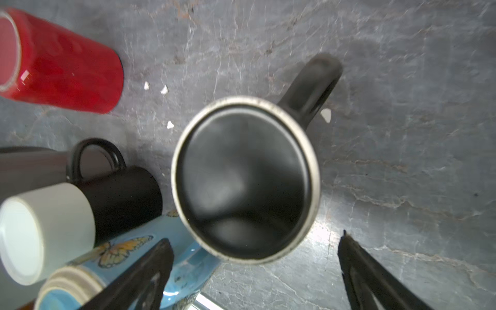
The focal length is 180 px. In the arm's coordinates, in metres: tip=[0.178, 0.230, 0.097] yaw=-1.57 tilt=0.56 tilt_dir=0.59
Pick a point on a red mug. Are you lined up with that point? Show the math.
Red mug: pixel (61, 70)
Going straight down, the gripper lands at: (252, 248)
Gap right in the image ≈ -0.214 m
Gap up in the image ≈ 0.125 m
Image right, in the arm's axes = (cos(yaw), sin(yaw)) = (cos(-1.57), sin(-1.57)) = (0.001, -1.000)
Image up, in the arm's axes = (-sin(yaw), cos(yaw)) = (1.000, 0.001)
Move = gap right × image right + gap up × image up = -0.214 × (0.001, -1.000) + 0.125 × (1.000, 0.001) = (0.125, 0.214) m
Target = tip + move = (0.178, 0.230) + (0.125, 0.214) = (0.303, 0.444) m
Length of the move = √(0.125² + 0.214²) = 0.248 m
Lined up (within 0.02 m)? 0.248 ≥ 0.02, so no
